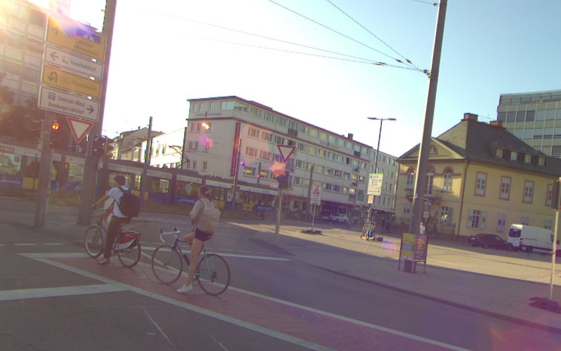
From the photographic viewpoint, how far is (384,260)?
18.5 m

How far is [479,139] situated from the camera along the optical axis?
177 feet

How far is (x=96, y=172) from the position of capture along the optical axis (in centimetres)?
1734

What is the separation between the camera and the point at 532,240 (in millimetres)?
41395

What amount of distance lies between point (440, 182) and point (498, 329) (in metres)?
46.3

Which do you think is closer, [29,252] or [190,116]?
[29,252]

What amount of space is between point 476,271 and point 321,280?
9.40 meters

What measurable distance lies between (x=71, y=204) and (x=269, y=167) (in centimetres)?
4730

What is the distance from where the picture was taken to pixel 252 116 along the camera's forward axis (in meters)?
69.9

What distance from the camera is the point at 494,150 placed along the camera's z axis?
5208 centimetres

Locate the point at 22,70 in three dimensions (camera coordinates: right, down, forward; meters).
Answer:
(-28.23, -10.89, 53.16)

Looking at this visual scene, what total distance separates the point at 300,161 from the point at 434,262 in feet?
194

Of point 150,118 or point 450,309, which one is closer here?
point 450,309

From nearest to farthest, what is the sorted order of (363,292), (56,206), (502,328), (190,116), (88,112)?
1. (502,328)
2. (363,292)
3. (88,112)
4. (56,206)
5. (190,116)

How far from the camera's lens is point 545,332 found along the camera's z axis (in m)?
8.06

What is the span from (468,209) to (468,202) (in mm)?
819

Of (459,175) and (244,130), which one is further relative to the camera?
(244,130)

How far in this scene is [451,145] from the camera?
175 feet

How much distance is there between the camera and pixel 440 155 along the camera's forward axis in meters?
52.2

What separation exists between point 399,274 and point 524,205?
148 feet

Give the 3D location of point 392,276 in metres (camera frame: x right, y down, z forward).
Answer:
(3.34, 2.89, 13.05)

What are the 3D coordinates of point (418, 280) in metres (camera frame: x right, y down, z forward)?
(4.02, 2.93, 12.68)

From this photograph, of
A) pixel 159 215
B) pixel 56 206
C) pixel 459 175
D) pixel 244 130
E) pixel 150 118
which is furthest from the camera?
pixel 244 130
